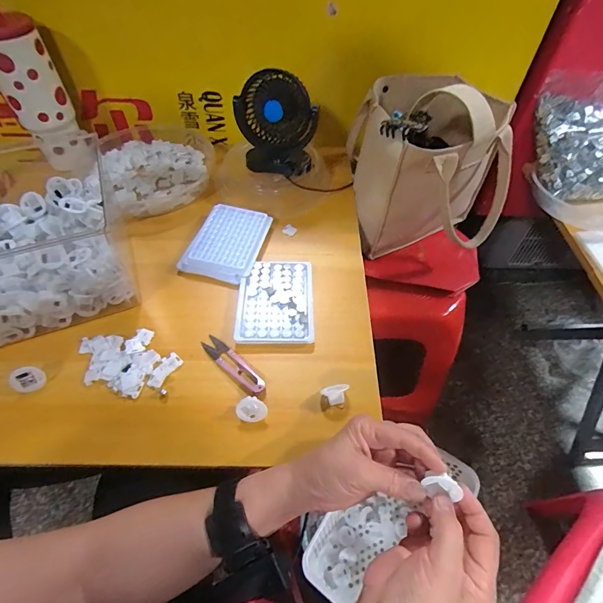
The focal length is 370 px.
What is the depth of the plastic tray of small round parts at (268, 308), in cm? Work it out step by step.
Edge pixels: (273, 261), (273, 344)
Actual span ≈ 10.9 cm
Span in pixels = 344 - 261 = 83 px
Depth = focal length · actual span / span in pixels = 370 · 10.9 / 83 = 48.6 cm
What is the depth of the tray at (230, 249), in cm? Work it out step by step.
Edge pixels: (240, 208), (209, 278)
Actual span ≈ 11.3 cm
Span in pixels = √((240 - 209)² + (278 - 208)²) = 77 px
Depth = focal length · actual span / span in pixels = 370 · 11.3 / 77 = 54.3 cm
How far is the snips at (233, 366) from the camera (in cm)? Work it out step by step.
Edge pixels: (202, 342), (260, 395)
Actual span ≈ 9.3 cm
Span in pixels = √((260 - 202)² + (395 - 342)²) = 79 px
Depth = focal length · actual span / span in pixels = 370 · 9.3 / 79 = 43.6 cm
